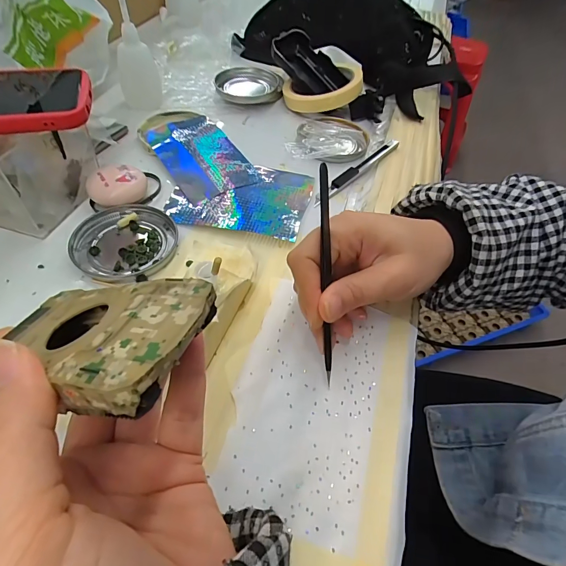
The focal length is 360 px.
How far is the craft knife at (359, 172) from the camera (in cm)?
37.1
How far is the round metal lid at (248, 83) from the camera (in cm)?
46.0
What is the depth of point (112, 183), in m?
0.305
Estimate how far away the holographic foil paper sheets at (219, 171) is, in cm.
35.2
